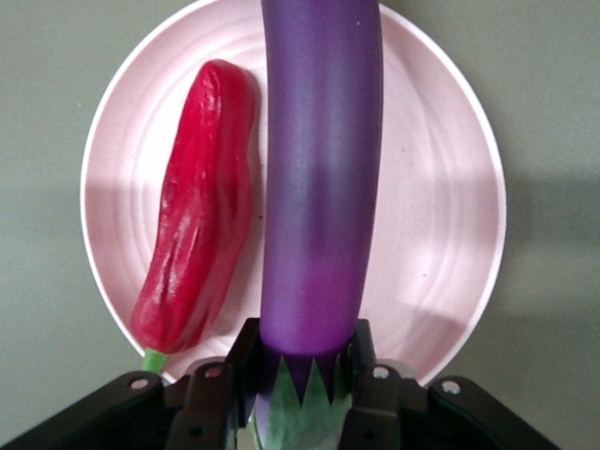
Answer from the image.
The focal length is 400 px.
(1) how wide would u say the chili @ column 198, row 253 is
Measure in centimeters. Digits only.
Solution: 3.9
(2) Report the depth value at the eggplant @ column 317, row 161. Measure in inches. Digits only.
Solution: 4.6
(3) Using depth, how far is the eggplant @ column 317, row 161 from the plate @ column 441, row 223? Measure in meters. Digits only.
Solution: 0.082
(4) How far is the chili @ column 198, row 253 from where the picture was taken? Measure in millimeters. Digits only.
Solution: 165
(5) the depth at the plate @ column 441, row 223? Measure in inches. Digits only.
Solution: 6.9
